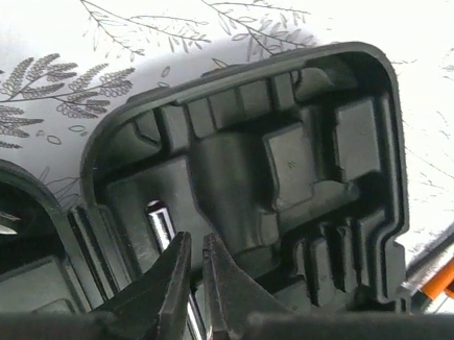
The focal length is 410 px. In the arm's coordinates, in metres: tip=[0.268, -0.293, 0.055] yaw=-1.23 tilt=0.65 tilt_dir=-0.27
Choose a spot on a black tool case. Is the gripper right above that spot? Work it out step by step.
Black tool case: pixel (276, 153)
Spot straight below the gripper: (173, 217)
Error right in the picture: about 0.047 m
Error up in the picture: about 0.024 m
Picture right, in the arm's axes = (cos(yaw), sin(yaw)) = (cos(-1.23), sin(-1.23)) = (0.334, -0.942)
Picture up, in the arm's axes = (-sin(yaw), cos(yaw)) = (0.942, 0.334)
Move = error right * picture right + error up * picture up = 0.047 * (0.334, -0.942) + 0.024 * (0.942, 0.334) = (0.038, -0.036) m
Target = tip + move = (0.268, -0.293) + (0.038, -0.036) = (0.306, -0.329) m
Length of the move = sqrt(0.038^2 + (-0.036)^2) = 0.052 m
Lined up (within 0.02 m)? 0.052 >= 0.02, so no
